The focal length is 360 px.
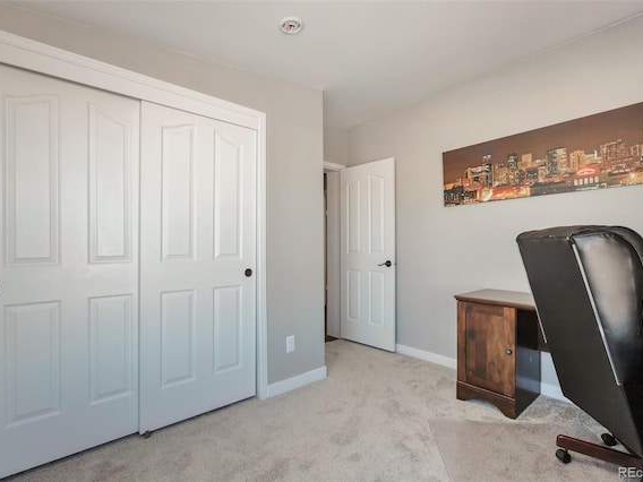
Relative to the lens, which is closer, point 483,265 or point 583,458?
point 583,458

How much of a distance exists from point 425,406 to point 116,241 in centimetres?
214

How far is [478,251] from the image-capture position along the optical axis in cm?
281

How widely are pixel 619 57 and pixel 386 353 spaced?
279 centimetres

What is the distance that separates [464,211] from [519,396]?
1405mm

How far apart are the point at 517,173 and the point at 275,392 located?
2349 mm

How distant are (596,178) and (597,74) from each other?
65 cm

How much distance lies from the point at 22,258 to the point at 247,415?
1.51 meters

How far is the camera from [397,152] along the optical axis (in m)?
3.45

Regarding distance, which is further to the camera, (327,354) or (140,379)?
(327,354)

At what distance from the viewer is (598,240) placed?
1.18 meters

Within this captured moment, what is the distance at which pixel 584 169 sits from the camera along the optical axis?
2236 mm

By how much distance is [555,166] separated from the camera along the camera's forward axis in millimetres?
2366

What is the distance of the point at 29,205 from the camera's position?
181 centimetres

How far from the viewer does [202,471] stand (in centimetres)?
175

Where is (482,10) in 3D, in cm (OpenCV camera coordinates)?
(90, -128, 197)

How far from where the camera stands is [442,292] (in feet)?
10.1

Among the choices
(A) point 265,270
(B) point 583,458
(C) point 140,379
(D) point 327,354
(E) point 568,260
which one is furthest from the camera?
(D) point 327,354

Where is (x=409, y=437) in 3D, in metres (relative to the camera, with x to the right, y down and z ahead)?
(0.49, 1.09, 1.97)

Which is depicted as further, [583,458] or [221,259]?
[221,259]

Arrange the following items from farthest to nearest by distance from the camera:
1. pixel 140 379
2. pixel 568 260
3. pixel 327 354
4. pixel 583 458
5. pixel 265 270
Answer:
1. pixel 327 354
2. pixel 265 270
3. pixel 140 379
4. pixel 583 458
5. pixel 568 260

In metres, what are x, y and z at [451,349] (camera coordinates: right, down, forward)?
(1.09, 0.91, 3.00)

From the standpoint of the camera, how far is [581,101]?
7.45 ft
